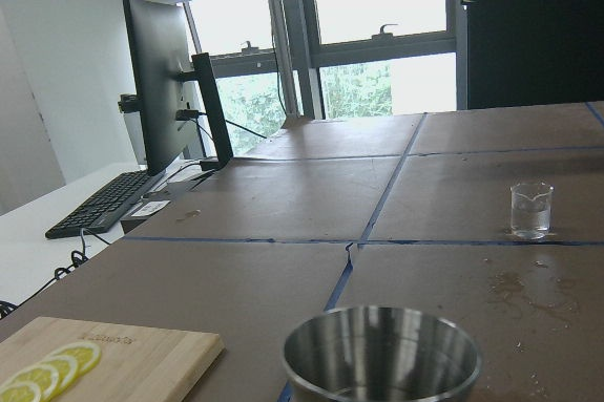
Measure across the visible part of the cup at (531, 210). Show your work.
True size ≈ 4.6 cm
Endpoints: (512, 210), (550, 210)
Size in the image = 550 - 512 = 38 px
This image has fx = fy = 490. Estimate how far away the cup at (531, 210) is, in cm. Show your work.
Depth = focal length × true size / size in the image = 490 × 4.6 / 38 = 59.3 cm
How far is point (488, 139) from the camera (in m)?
1.035
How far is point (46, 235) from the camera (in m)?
1.105
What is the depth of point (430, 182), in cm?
84.3
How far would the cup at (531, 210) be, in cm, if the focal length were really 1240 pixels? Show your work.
Depth = focal length × true size / size in the image = 1240 × 4.6 / 38 = 150.1 cm
